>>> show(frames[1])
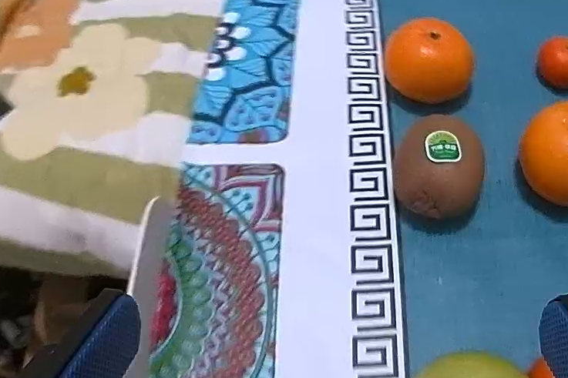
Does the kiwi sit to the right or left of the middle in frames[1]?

Right.

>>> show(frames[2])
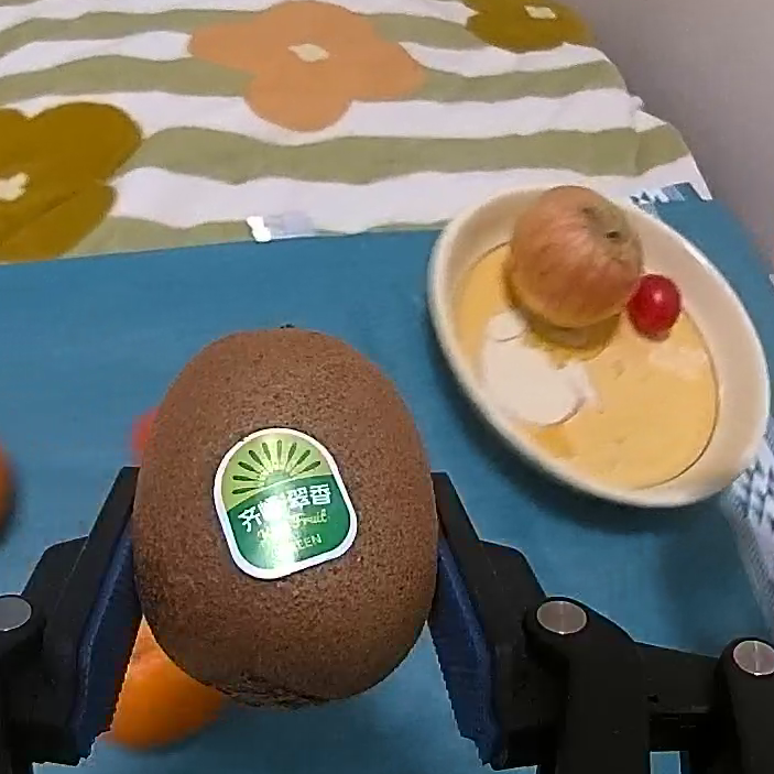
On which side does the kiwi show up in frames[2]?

Left.

